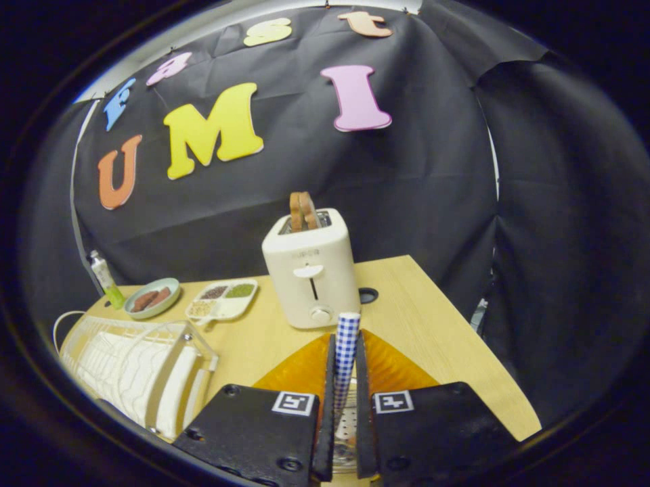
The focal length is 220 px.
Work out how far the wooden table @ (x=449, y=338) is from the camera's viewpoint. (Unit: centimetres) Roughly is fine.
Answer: approximately 24 cm
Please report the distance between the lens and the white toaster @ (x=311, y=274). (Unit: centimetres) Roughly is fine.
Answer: approximately 28 cm
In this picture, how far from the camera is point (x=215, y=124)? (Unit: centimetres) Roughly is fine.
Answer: approximately 51 cm
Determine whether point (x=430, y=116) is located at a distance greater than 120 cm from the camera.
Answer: no
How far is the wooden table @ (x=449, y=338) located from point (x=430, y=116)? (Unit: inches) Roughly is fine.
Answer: approximately 26 in
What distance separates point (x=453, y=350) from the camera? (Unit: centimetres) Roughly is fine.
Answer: approximately 22 cm
